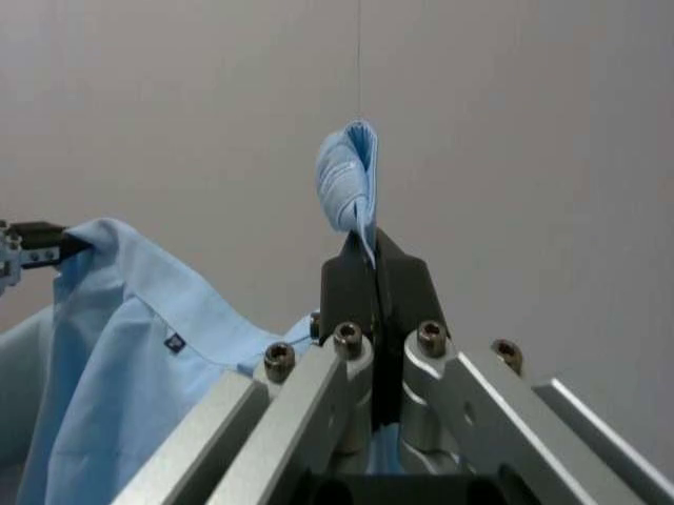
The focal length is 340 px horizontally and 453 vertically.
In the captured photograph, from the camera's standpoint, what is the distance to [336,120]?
62.3 centimetres

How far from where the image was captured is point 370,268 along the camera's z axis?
12.2 cm
